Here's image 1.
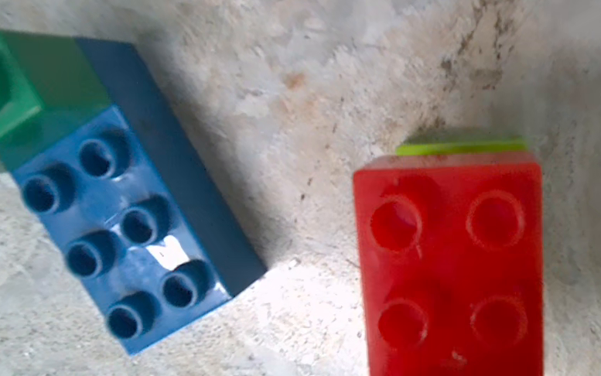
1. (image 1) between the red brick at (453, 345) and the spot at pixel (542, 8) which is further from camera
the spot at pixel (542, 8)
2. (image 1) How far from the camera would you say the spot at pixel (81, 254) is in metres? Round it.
0.14 m
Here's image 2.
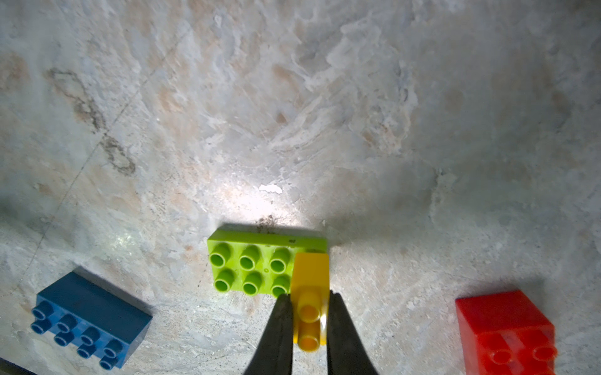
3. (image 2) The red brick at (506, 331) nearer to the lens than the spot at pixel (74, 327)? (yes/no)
yes
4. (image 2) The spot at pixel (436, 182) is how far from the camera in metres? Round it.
0.10 m
